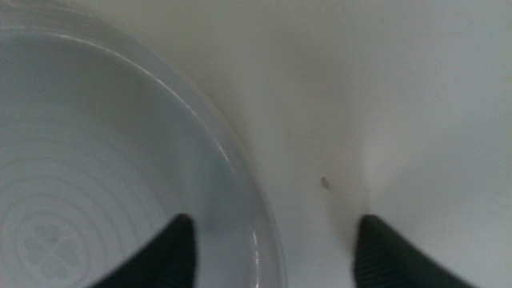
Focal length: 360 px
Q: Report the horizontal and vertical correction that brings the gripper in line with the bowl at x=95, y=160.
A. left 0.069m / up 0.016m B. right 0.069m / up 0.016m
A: A
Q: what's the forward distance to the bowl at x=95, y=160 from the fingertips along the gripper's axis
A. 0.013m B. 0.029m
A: B
